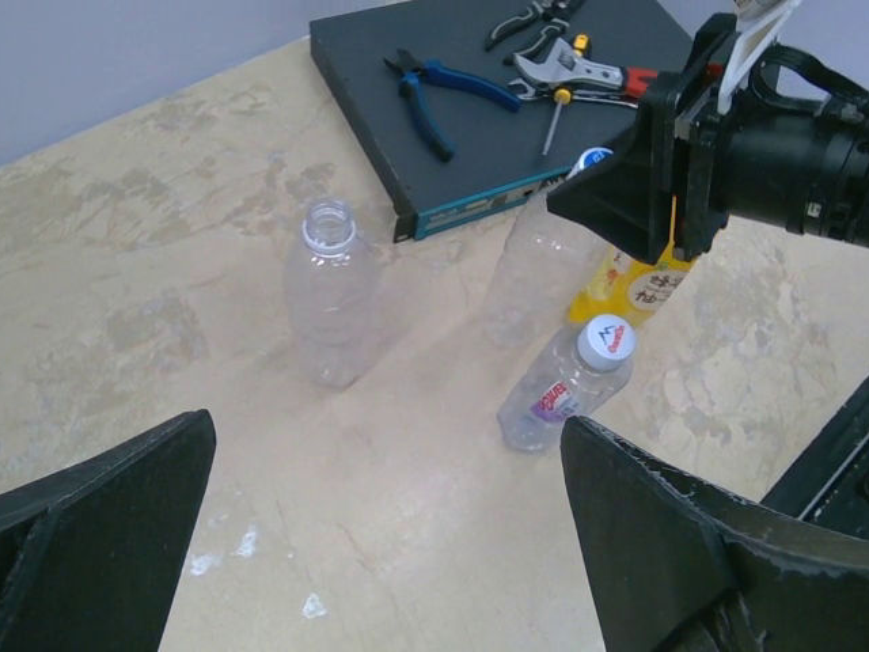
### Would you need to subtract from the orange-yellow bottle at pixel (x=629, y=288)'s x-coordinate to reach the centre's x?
Yes

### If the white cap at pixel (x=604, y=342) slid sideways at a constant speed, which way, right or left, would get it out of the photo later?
Left

